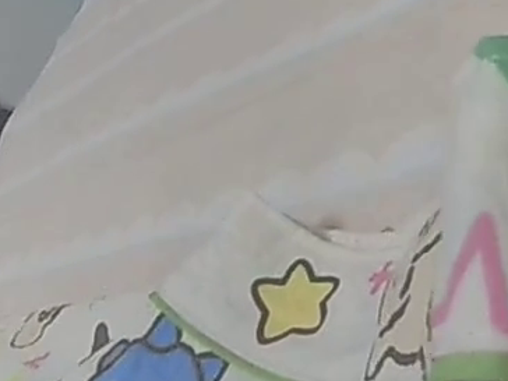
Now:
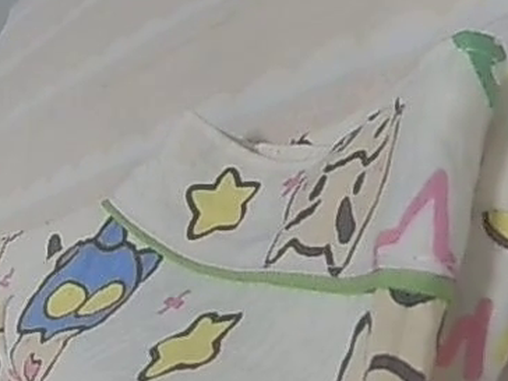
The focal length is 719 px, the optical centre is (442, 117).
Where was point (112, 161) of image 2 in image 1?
[165, 230]
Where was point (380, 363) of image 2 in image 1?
moved
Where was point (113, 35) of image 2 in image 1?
[168, 84]
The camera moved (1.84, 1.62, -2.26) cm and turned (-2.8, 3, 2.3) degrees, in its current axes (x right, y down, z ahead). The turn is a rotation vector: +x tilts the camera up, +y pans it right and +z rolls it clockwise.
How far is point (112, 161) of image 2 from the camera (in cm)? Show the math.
Same point in image 1: (165, 230)
Lens distortion: too large to triangulate
Depth ~ 28.0 cm
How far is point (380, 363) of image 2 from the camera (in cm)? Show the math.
Same point in image 1: it moved, so can't triangulate
Depth ~ 9.3 cm
